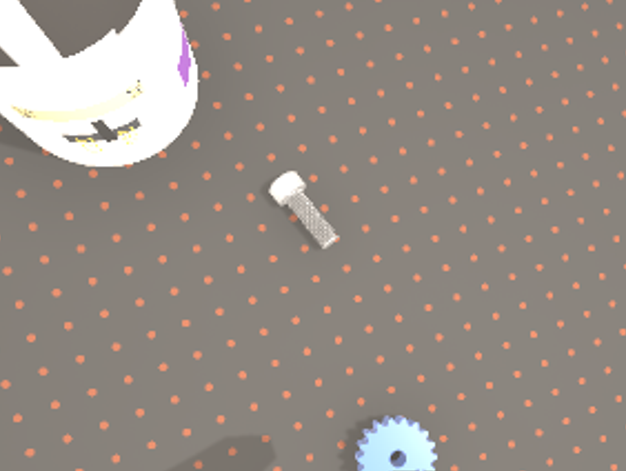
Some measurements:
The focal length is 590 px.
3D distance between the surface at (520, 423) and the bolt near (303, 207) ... 4.8 inches
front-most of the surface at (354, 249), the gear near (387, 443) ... the gear near (387, 443)
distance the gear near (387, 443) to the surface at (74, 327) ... 4.7 inches
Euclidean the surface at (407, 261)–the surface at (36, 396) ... 5.6 inches
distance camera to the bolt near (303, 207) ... 9.0 inches
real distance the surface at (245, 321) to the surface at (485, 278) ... 3.8 inches
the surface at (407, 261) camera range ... 9.1 inches
